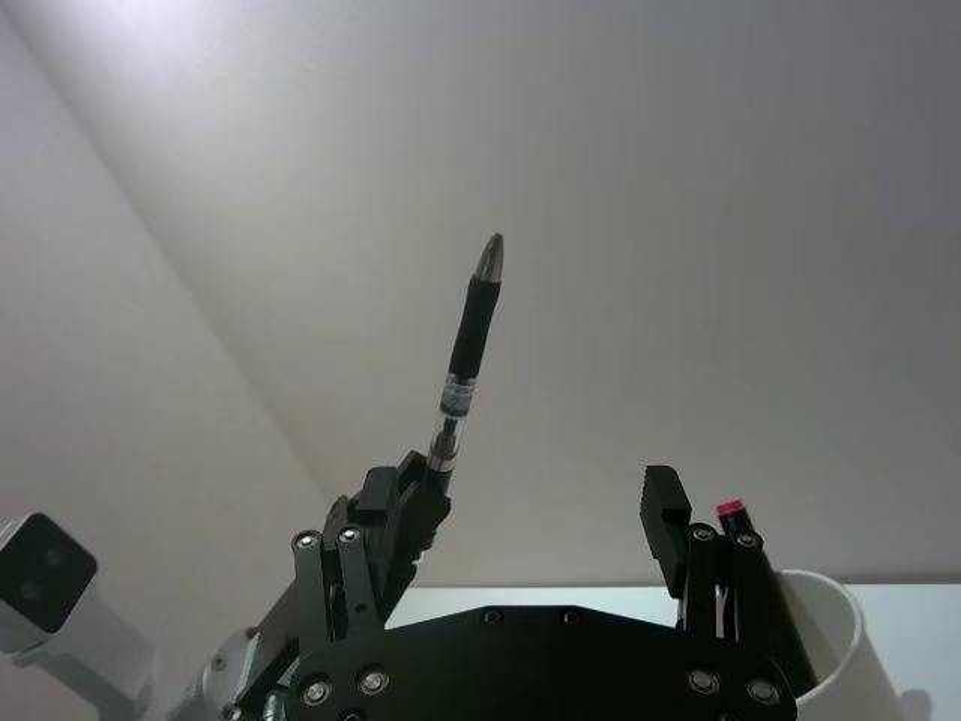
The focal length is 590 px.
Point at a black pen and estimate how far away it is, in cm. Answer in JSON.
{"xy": [485, 281], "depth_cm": 20.8}
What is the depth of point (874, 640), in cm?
36.6
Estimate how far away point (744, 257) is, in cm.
36.3
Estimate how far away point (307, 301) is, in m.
0.736
